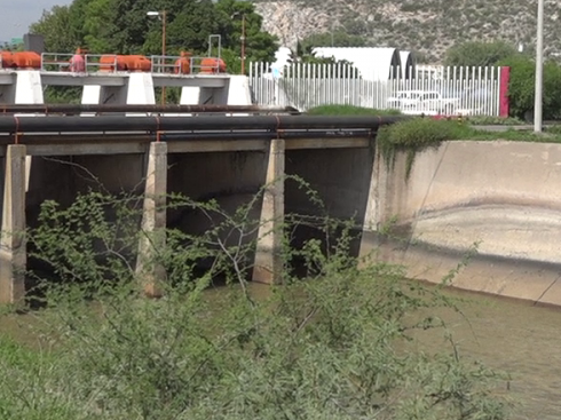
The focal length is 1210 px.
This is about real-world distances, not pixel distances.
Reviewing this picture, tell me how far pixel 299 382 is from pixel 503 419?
1.20 meters

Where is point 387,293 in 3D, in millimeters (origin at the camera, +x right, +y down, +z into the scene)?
(847, 662, 9529)

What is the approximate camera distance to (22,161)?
23464 millimetres

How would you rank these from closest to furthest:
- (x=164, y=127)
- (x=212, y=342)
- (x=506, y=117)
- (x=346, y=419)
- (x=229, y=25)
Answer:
(x=346, y=419) < (x=212, y=342) < (x=164, y=127) < (x=506, y=117) < (x=229, y=25)

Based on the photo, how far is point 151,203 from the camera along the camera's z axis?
2589 centimetres

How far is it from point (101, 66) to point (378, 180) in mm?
13294

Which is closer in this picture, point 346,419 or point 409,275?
point 346,419

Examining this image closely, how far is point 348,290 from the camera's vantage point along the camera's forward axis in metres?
9.44

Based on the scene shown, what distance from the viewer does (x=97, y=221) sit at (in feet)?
38.4

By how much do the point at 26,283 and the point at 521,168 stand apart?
11.6 m

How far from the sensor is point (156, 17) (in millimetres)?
68819

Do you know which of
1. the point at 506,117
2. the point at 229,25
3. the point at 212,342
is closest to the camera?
the point at 212,342

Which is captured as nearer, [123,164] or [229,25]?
[123,164]

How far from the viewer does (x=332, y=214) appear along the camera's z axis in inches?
1250

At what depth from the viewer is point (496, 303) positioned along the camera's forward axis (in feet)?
83.5

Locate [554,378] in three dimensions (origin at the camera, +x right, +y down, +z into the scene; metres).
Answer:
(4.21, 2.59, 18.41)

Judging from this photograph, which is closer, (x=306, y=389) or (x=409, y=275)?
(x=306, y=389)

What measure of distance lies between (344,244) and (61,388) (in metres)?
3.50

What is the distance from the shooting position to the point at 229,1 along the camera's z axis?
249ft

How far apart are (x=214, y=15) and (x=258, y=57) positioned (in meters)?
3.47

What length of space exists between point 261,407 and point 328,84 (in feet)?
107

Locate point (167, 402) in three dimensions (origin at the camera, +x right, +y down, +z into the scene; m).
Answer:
(-0.75, 1.28, 8.04)

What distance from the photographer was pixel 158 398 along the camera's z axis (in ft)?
26.3
